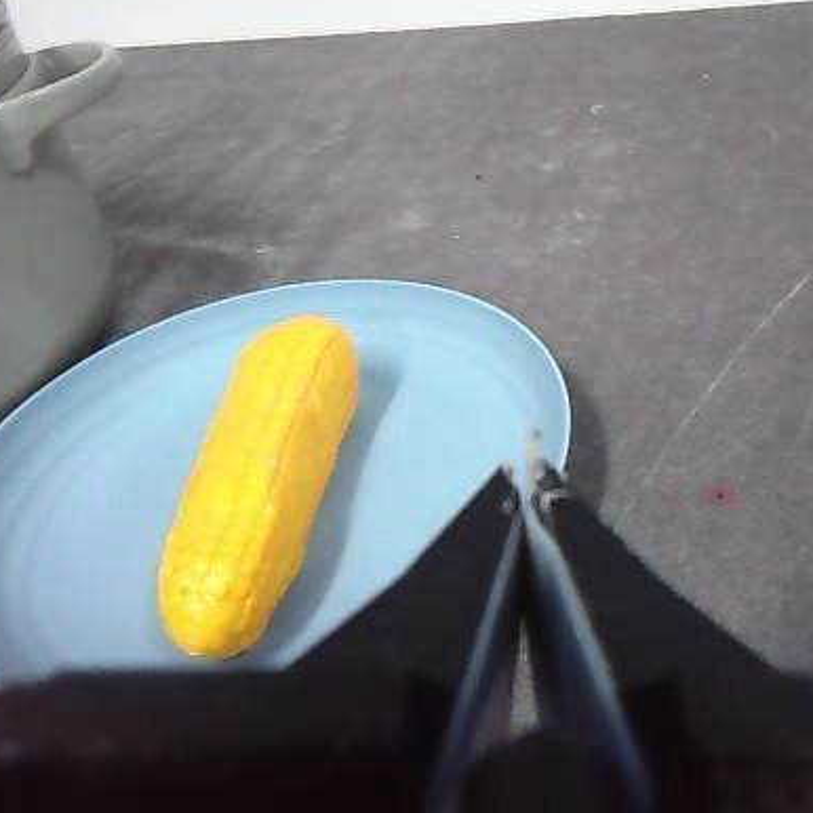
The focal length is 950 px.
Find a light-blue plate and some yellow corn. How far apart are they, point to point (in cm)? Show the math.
Light-blue plate: at (53, 519), depth ≈ 31.6 cm
Yellow corn: at (236, 544), depth ≈ 26.0 cm
Difference in the image plane ≈ 7.8 cm
Depth difference = 31.6 - 26.0 = 5.6 cm
Distance = √(difference in the image plane² + depth difference²) = √(7.8² + 5.6²) = 9.6 cm
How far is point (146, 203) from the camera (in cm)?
54.3
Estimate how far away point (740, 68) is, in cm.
61.5
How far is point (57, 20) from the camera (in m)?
0.827
